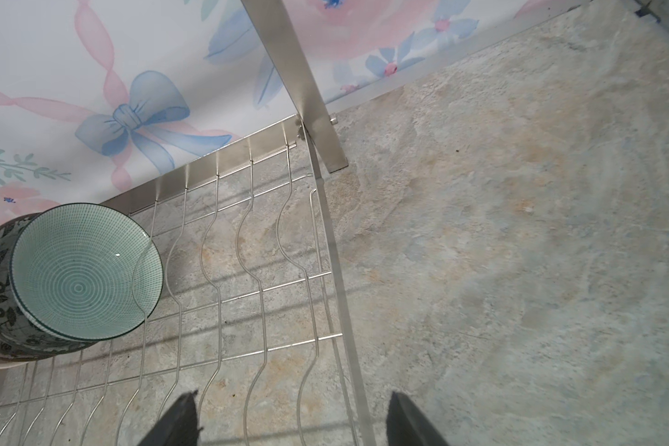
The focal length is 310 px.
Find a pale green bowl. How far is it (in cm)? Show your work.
Pixel: (87, 267)
Edges: (80, 340), (92, 204)
Apparent size = √((92 - 80)² + (340 - 204)²) = 137 px
Actual size ≈ 11.1 cm
Depth = focal length × actual size / apparent size = 310 × 11.1 / 137 = 25.1 cm
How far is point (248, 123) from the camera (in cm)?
38.4
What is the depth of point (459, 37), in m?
0.323
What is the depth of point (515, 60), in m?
0.272
